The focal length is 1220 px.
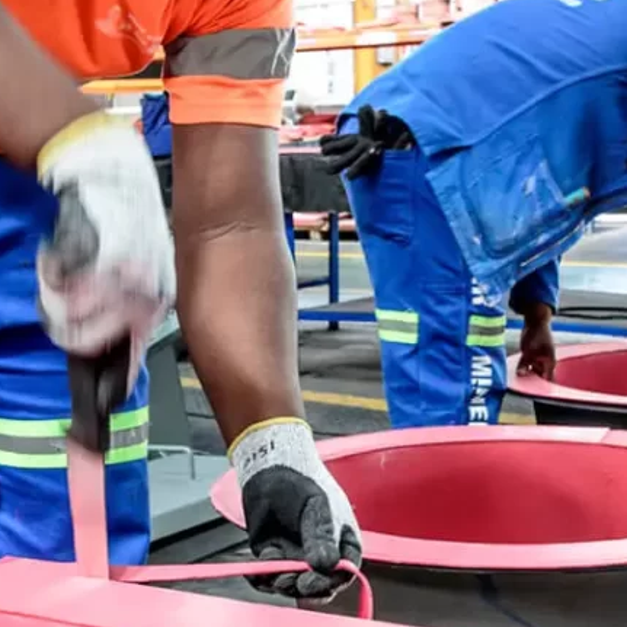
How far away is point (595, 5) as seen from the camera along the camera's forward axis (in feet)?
8.17

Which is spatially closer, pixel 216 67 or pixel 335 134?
pixel 216 67

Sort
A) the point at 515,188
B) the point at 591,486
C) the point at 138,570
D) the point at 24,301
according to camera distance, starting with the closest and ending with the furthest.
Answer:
the point at 138,570 → the point at 24,301 → the point at 591,486 → the point at 515,188

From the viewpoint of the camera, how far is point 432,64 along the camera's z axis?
2.53 meters

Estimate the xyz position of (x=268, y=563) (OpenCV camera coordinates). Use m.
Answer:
(-0.04, 0.21, 1.05)

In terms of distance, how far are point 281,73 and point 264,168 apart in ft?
0.38

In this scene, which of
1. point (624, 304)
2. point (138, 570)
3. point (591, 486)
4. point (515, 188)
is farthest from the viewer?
point (624, 304)

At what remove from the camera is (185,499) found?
298 centimetres

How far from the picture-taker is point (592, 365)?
8.50 feet

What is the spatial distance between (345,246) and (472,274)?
617 cm

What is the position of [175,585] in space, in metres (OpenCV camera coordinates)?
(-0.30, 0.58, 2.63)

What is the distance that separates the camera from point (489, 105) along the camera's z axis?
2442 millimetres

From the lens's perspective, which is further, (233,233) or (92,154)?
(233,233)

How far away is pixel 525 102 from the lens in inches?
96.6

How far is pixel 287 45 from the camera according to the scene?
145 cm

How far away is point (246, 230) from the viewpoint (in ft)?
4.60

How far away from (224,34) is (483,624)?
0.74 m

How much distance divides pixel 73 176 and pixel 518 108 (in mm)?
1746

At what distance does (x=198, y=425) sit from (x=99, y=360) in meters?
3.28

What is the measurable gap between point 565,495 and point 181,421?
1.63 m

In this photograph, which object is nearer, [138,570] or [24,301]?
[138,570]

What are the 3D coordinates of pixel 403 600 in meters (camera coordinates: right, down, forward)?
(0.10, 0.33, 1.47)

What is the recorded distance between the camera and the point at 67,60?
4.21ft
